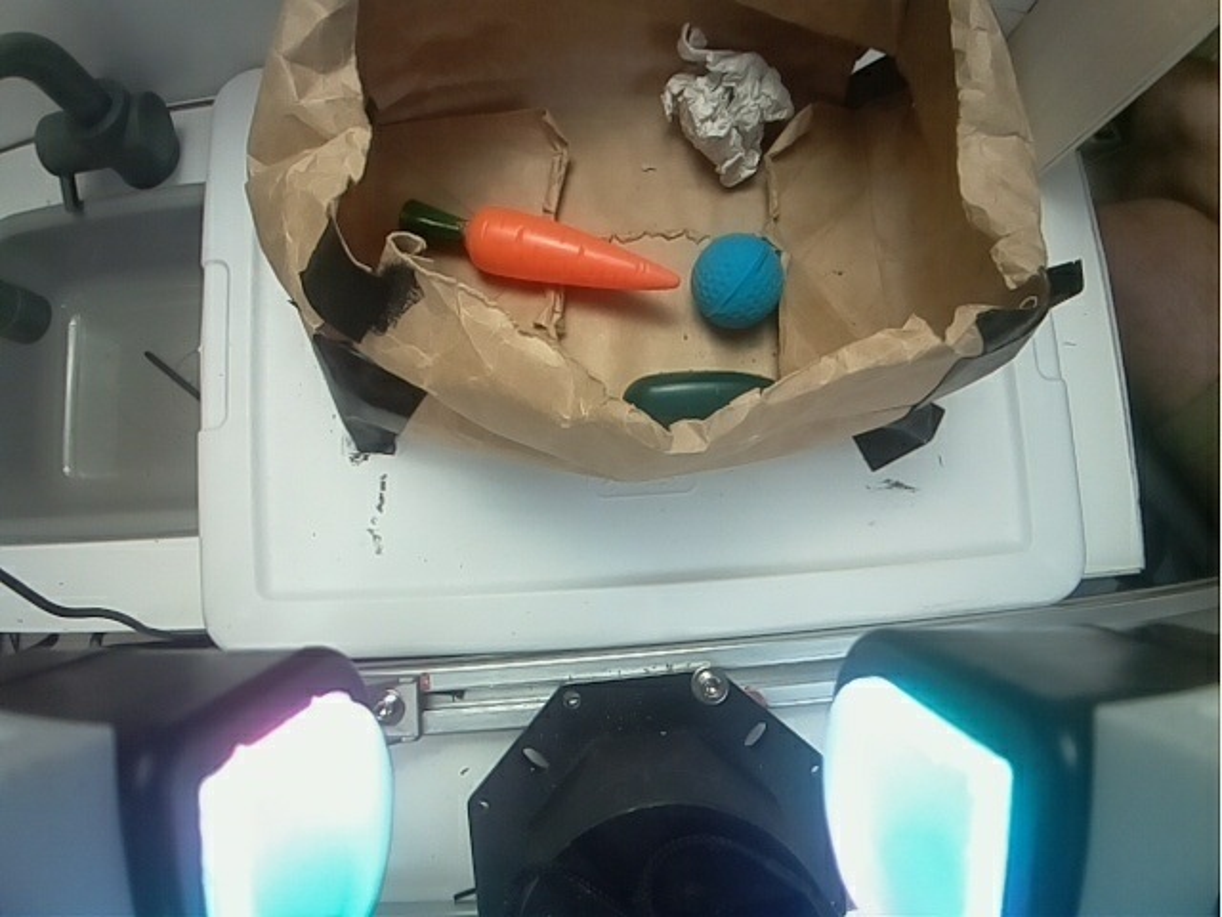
[request] If this image were projected onto a thin translucent screen, which side of the carrot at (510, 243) would the blue ball seem to be on, left or right, to someone standing behind the screen?
[reply] left
[request] With image x growing to the right, if the target is the carrot and the gripper is at the blue ball, is the error (target x minus gripper x) positive or negative?
[reply] negative
